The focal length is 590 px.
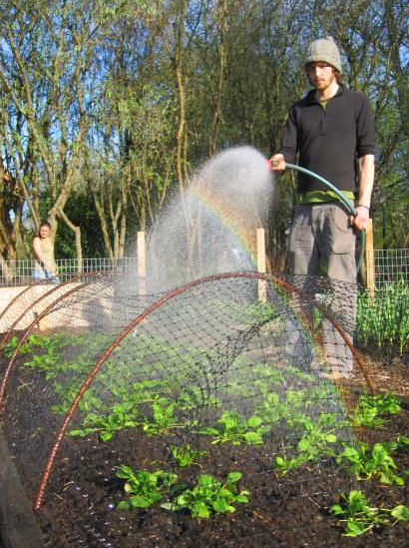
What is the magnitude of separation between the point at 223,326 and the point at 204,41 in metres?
7.08

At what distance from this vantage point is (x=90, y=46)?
10.2 metres

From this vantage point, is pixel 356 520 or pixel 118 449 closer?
pixel 356 520

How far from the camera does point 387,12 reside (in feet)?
30.5

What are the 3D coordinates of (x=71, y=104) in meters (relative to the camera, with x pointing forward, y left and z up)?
(10.61, 2.39, 3.04)

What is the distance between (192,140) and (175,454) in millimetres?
9832

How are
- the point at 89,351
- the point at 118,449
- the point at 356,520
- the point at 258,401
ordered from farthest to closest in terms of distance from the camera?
the point at 89,351, the point at 258,401, the point at 118,449, the point at 356,520

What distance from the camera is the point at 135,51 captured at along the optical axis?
1094 centimetres

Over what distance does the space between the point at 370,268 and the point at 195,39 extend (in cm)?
583

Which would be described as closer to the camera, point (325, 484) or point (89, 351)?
point (325, 484)

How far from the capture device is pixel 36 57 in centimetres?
1004

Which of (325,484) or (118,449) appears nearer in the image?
(325,484)

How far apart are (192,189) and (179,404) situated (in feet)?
27.9

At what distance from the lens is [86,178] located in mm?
12261

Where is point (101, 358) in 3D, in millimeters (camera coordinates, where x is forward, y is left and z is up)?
(2166, 379, -311)

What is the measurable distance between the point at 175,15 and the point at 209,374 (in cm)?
783

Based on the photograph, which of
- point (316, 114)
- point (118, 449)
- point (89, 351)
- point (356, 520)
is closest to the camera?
point (356, 520)

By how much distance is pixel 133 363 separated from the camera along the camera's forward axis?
3890mm

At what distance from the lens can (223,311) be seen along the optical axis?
18.5 feet

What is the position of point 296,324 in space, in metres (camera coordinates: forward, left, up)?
(3.45, -0.54, -0.30)

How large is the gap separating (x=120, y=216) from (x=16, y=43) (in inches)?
180

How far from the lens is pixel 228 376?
3.66 metres

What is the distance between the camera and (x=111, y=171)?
1182 cm
